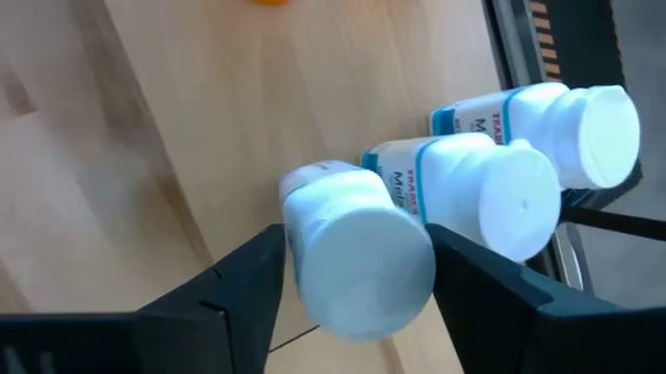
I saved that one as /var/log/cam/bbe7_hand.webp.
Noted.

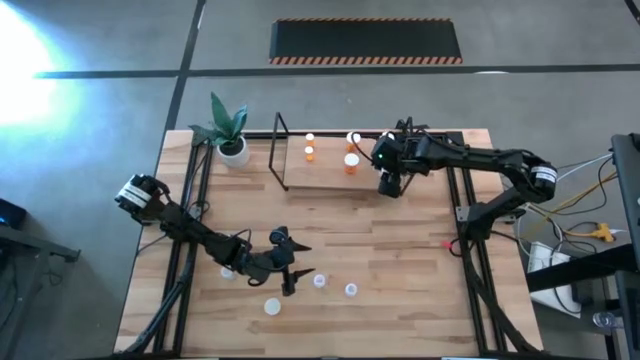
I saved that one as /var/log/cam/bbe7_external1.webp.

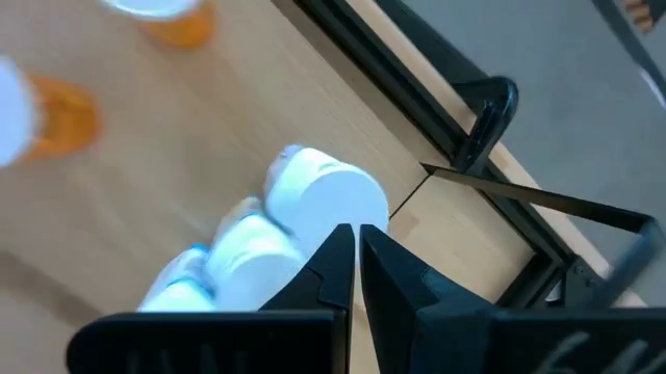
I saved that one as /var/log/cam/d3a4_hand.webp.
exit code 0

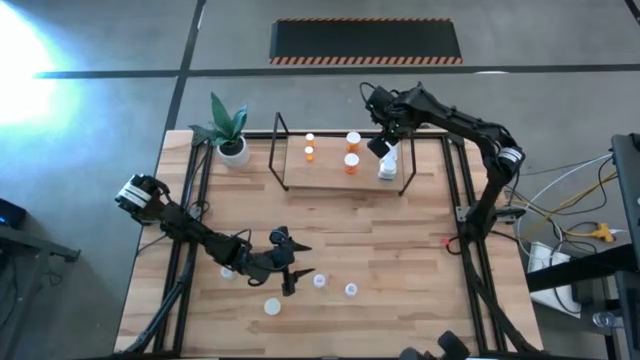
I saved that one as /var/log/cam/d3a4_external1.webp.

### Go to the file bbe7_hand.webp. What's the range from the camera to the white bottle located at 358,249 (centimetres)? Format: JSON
{"answer_cm": 8.9}

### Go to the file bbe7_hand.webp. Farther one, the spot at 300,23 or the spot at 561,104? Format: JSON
{"answer": "spot at 300,23"}

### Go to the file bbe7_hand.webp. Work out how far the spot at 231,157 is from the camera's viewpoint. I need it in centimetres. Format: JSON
{"answer_cm": 16.0}

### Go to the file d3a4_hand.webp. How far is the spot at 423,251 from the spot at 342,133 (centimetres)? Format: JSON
{"answer_cm": 13.0}

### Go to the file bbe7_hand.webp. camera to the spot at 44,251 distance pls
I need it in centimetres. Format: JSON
{"answer_cm": 17.8}

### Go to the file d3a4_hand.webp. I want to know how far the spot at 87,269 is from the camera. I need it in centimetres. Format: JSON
{"answer_cm": 18.7}

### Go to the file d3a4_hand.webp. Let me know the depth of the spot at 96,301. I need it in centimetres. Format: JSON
{"answer_cm": 19.2}

